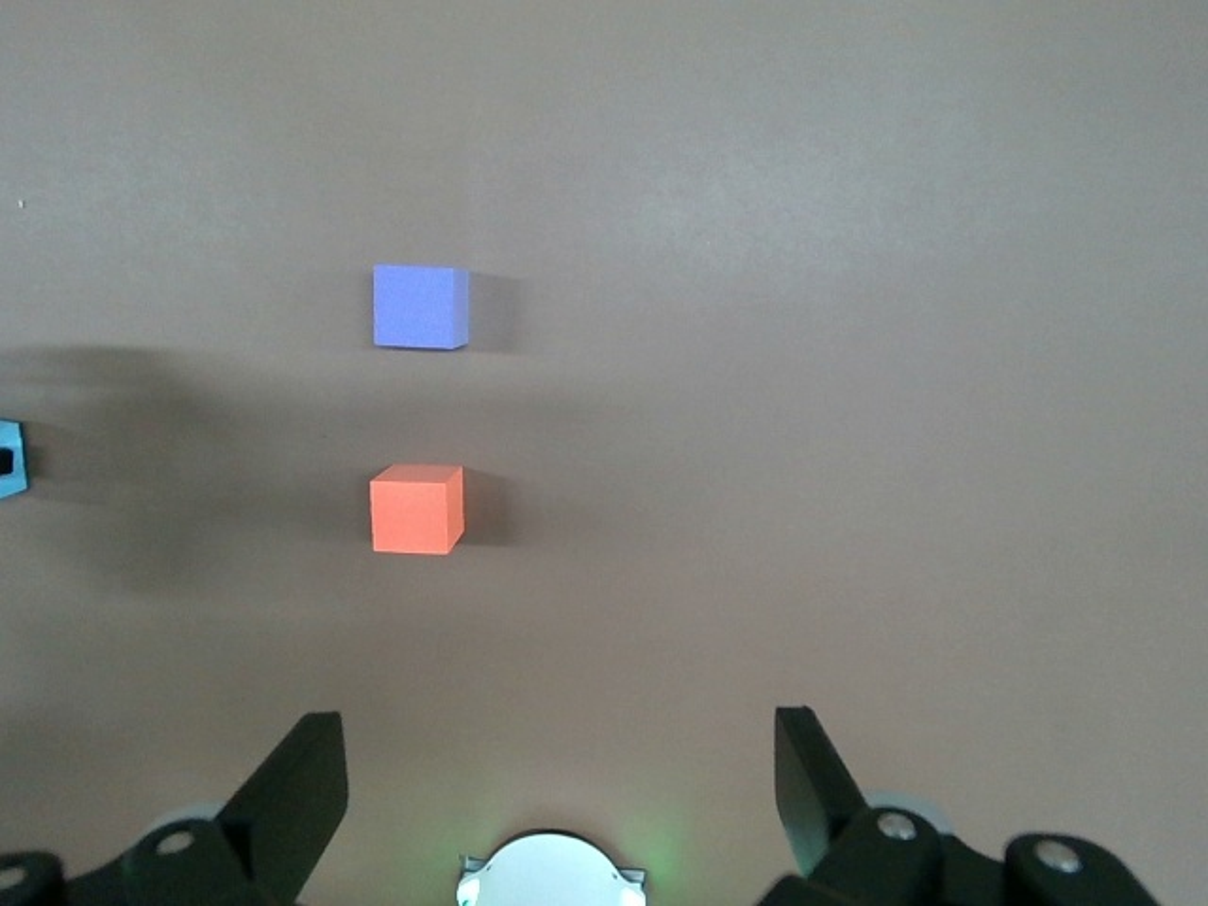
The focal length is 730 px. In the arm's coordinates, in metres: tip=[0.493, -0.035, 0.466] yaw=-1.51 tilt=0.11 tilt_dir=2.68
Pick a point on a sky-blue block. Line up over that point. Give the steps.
Sky-blue block: pixel (421, 302)
Where the gripper would land: (620, 409)
Gap right in the picture ≈ -0.148 m
Gap up in the picture ≈ 0.091 m
Picture right, in the arm's axes = (cos(yaw), sin(yaw)) = (cos(-1.51), sin(-1.51)) = (0.061, -0.998)
Picture up, in the arm's axes = (-sin(yaw), cos(yaw)) = (0.998, 0.061)
Move = gap right × picture right + gap up × picture up = -0.148 × (0.061, -0.998) + 0.091 × (0.998, 0.061) = (0.082, 0.153) m
New position = tip + move = (0.493, -0.035) + (0.082, 0.153) = (0.575, 0.118) m
Distance to move = √(0.082² + 0.153²) = 0.174 m
Lined up already (within 0.02 m)? 0.174 ≥ 0.02, so no
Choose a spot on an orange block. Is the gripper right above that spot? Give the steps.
Orange block: pixel (418, 510)
Where the gripper would land: (620, 409)
Gap right in the picture ≈ -0.162 m
Gap up in the picture ≈ -0.071 m
Picture right, in the arm's axes = (cos(yaw), sin(yaw)) = (cos(-1.51), sin(-1.51)) = (0.061, -0.998)
Picture up, in the arm's axes = (-sin(yaw), cos(yaw)) = (0.998, 0.061)
Move = gap right × picture right + gap up × picture up = -0.162 × (0.061, -0.998) + (-0.071) × (0.998, 0.061) = (-0.081, 0.157) m
New position = tip + move = (0.493, -0.035) + (-0.081, 0.157) = (0.412, 0.122) m
Distance to move = √((-0.081)² + 0.157²) = 0.177 m
Lined up (within 0.02 m)? 0.177 ≥ 0.02, so no
